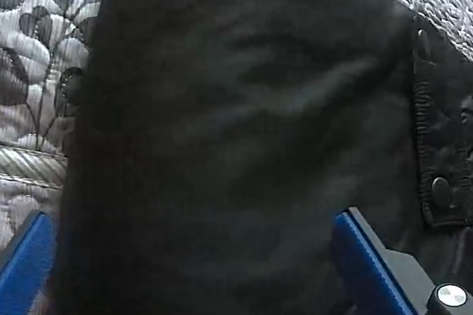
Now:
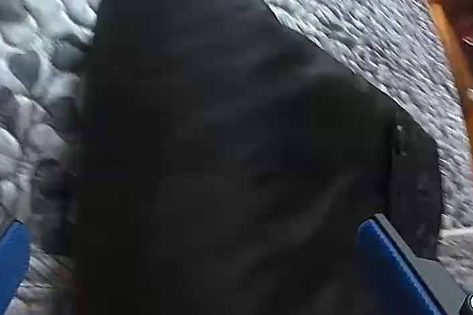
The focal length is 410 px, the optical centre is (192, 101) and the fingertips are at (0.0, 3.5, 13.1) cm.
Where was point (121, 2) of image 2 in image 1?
out of view
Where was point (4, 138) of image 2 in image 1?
[36, 47]
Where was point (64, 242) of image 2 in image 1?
[83, 146]
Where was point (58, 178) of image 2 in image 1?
[81, 85]
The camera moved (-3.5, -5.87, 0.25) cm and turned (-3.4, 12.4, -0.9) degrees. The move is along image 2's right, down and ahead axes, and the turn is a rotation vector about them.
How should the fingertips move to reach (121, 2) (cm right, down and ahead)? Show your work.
Same point in image 1: out of view, so can't triangulate
Estimated depth: about 18.8 cm
Right of the camera: about -3.3 cm
Down from the camera: about -4.7 cm
From the fingertips = (right, down, depth) - fingertips = (-3.3, -4.7, 18.8) - (0.0, 3.5, 13.1) = (-3.3, -8.2, 5.7) cm
If I closed now, would that point be between the fingertips? no
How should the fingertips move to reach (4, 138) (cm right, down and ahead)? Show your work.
Same point in image 1: (36, 47)
Lens distortion: large, but it has little effect on this depth
Corrected for the turn = (36, 47) rotated by (3.4, -12.4, 0.9) degrees = (-78, 10)
Shift in y = 10 - 138 = -128 px
Pixels from centre = 10 - 101 = -91 px
Depth = (focal length * move down - pixels from centre * move ahead) / shift = (410 * (-5.87) - (-91) * 0.25) / (-128) = (-2406.7 - (-22.75)) / (-128) = -2383.95 / (-128) = 18.6 cm
Right of the camera: about -9.3 cm
Down from the camera: about 1.8 cm
From the fingertips = (right, down, depth) - fingertips = (-9.3, 1.8, 18.6) - (0.0, 3.5, 13.1) = (-9.3, -1.7, 5.5) cm
If I closed now, would that point be between the fingertips? no
